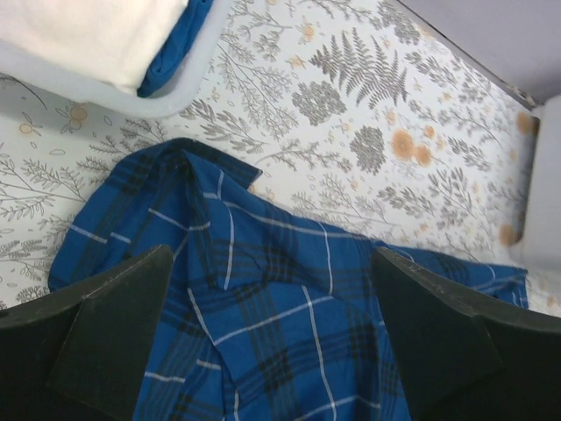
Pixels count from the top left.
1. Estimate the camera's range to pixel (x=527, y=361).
approximately 59 mm
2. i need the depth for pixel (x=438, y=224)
approximately 493 mm
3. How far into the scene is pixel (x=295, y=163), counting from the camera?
approximately 395 mm
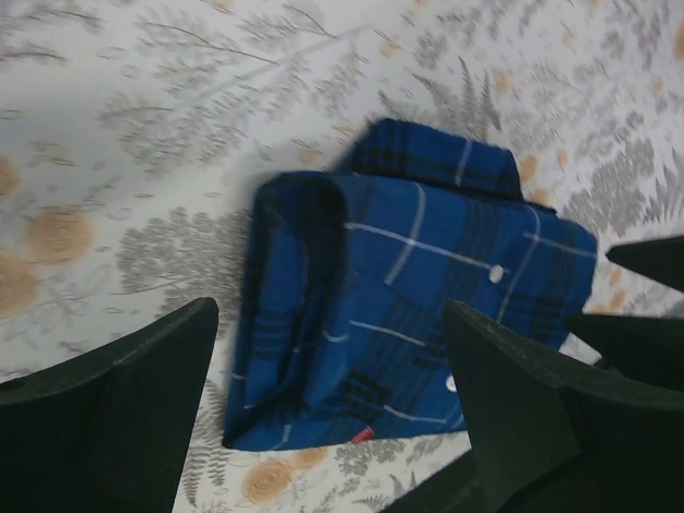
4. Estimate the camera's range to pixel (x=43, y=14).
approximately 192 mm
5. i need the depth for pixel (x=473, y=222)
approximately 279 mm
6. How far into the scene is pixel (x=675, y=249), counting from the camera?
approximately 279 mm
